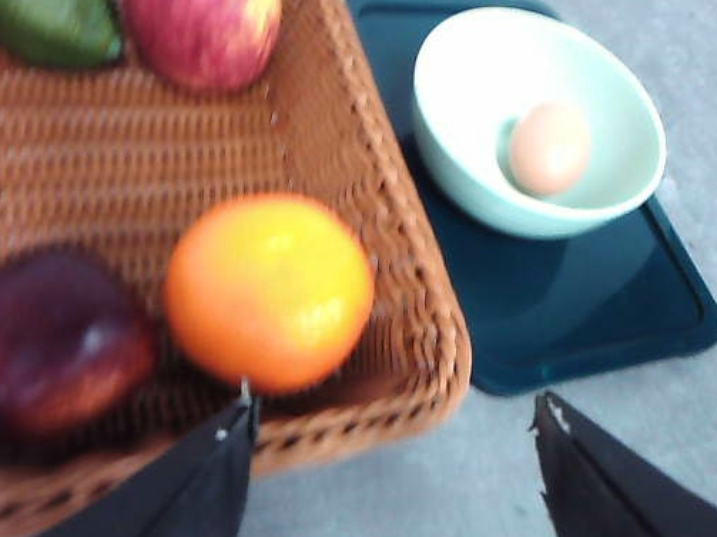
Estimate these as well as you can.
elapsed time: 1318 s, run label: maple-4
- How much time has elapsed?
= 1318 s
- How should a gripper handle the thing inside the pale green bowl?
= Gently, with a light grip
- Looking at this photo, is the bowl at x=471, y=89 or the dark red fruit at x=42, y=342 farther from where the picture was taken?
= bowl
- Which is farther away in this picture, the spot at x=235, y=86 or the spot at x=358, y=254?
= spot at x=235, y=86
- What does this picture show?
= A brown woven basket with colourful produce sits next to a dark tray with a pale bowl and an egg in it, with two dark gripper fingers at the bottom edge.
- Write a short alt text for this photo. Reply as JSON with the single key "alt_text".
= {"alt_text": "A woven basket of fruit beside a pale green bowl holding an egg on a dark tray"}
